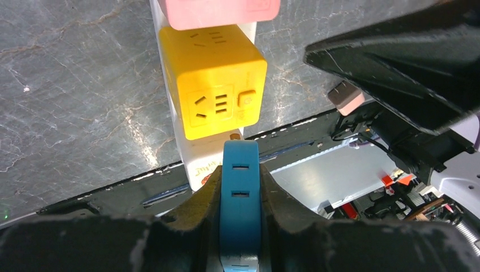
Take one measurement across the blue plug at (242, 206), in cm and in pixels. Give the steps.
True span ~ 1.4 cm
Endpoints: (220, 206), (261, 206)
Span in the image = 261 - 220 = 41 px
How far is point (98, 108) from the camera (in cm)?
23.2
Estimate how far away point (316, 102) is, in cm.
36.5
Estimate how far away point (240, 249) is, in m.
0.088
